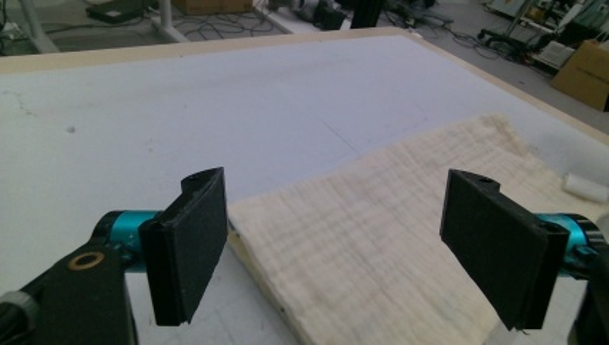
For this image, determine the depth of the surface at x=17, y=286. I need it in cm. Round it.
14
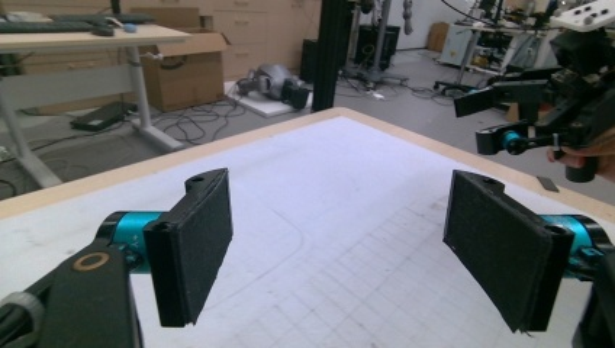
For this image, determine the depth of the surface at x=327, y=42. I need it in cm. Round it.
139
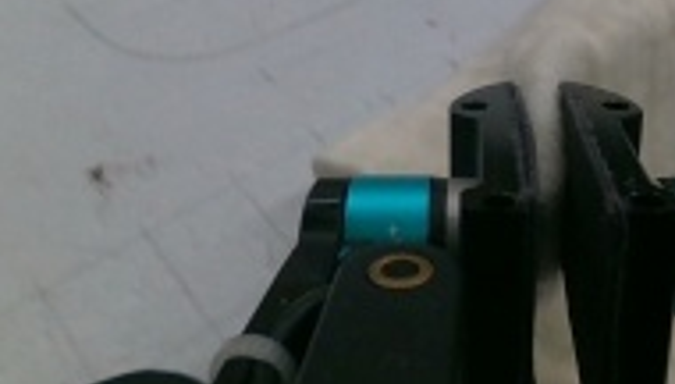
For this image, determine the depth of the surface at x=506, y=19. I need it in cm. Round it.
19
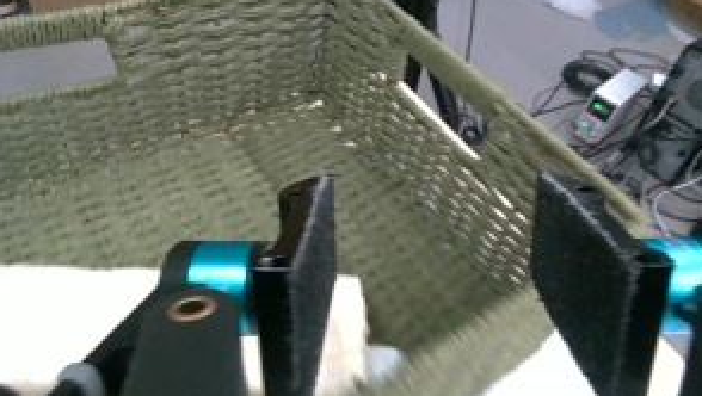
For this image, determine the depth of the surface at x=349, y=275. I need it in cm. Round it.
31
